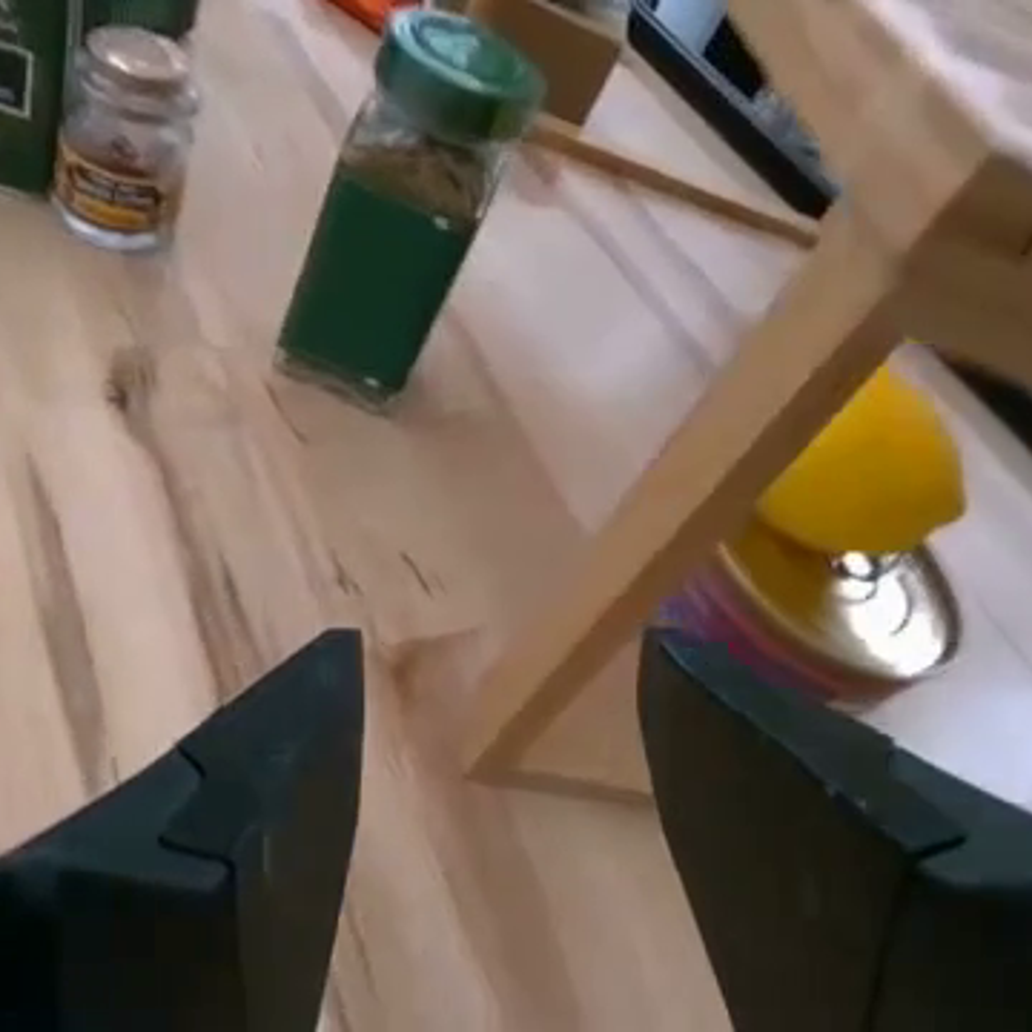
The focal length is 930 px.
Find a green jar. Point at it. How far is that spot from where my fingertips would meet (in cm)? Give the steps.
Where the fingertips would meet: pixel (513, 673), depth ≈ 10.9 cm
Green jar: pixel (451, 104), depth ≈ 23.0 cm
Ahead = object depth - fingertip depth = 23.0 - 10.9 = 12.1 cm
Right of the fingertips ≈ -0.3 cm
Down from the fingertips ≈ -12.0 cm
Total distance = √(ahead² + right² + down²) = √(12.1² + (-0.3)² + (-12.0)²) = 17.0 cm
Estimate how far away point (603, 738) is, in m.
0.246
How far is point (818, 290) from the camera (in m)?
0.135
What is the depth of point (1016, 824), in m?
0.061
